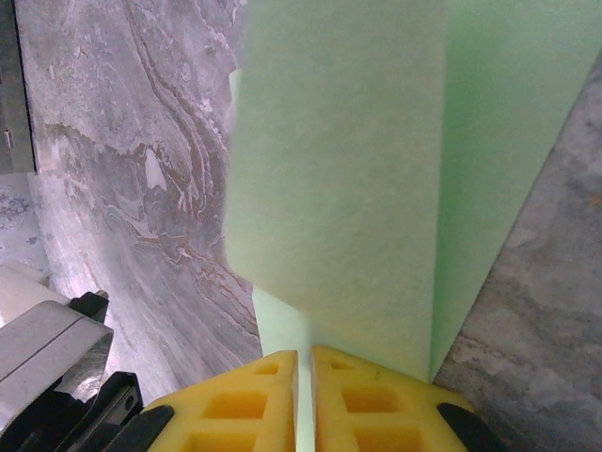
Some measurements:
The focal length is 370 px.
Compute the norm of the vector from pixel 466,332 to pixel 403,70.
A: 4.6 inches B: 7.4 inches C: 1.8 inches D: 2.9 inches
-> C
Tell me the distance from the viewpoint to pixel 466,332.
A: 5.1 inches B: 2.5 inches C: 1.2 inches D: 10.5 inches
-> B
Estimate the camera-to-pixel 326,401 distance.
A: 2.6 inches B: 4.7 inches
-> A
